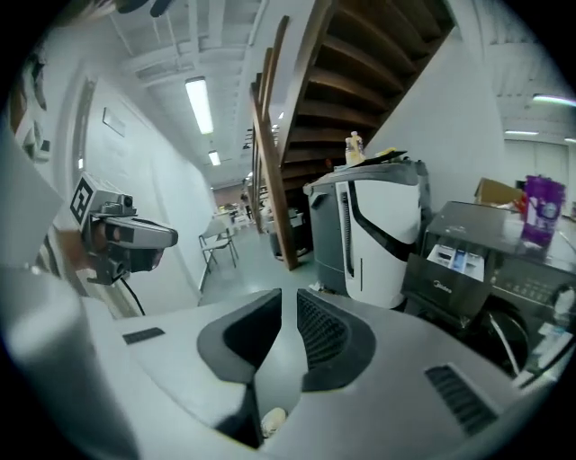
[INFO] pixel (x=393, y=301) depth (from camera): 26 in
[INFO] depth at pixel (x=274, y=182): 58 in
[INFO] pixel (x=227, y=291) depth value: 61 in
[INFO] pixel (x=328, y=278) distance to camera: 40 in
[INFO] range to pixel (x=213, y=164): 131 in
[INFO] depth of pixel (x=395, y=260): 23 in
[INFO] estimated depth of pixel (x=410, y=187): 20 in
